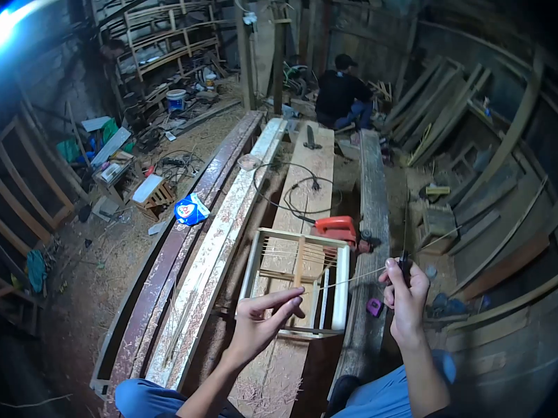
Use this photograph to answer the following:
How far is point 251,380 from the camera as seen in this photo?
538 mm

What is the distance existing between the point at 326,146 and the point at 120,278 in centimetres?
175.2

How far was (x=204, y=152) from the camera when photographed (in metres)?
2.228

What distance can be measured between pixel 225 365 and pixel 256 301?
115 millimetres

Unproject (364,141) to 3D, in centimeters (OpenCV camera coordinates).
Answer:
(59.4, -46.6, 134.7)

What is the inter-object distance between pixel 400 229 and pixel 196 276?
1.548 metres

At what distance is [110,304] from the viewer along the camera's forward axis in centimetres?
108.6

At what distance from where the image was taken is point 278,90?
234.6cm

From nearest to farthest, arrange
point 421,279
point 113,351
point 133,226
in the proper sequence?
point 421,279, point 113,351, point 133,226

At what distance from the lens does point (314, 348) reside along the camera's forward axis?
3.204 feet

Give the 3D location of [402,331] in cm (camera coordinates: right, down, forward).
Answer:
(18.5, 17.8, 23.9)

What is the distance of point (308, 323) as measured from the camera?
672mm

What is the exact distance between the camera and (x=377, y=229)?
2.963 feet

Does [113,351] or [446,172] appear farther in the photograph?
[446,172]

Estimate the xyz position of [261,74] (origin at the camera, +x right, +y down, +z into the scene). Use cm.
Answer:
(-26.1, -220.3, 299.7)

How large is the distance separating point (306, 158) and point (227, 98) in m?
2.495

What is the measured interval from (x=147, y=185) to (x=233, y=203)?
965mm

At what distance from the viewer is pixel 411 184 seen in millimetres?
1824

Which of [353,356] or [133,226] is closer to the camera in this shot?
[353,356]

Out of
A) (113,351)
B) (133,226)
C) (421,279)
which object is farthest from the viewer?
(133,226)

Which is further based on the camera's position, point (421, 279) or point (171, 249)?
point (171, 249)

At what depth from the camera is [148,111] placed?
101.35 inches

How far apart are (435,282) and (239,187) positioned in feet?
4.988
